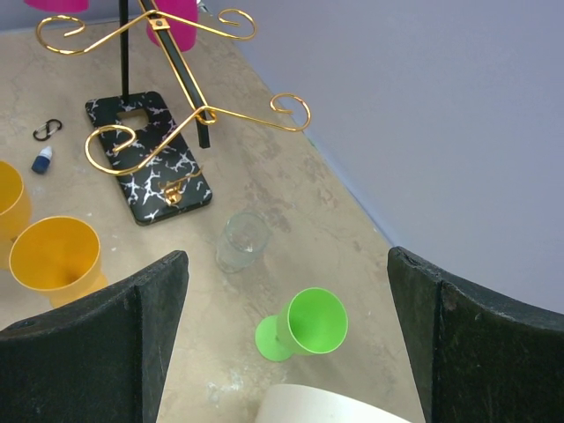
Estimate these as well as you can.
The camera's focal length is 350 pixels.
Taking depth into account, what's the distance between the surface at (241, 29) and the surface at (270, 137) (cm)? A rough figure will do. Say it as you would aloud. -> thirty centimetres
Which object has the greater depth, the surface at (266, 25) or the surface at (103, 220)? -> the surface at (266, 25)
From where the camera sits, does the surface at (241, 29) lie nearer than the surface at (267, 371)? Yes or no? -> no
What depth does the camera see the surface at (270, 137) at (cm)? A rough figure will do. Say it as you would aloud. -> seventy-seven centimetres
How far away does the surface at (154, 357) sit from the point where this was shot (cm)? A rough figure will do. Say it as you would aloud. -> eleven centimetres
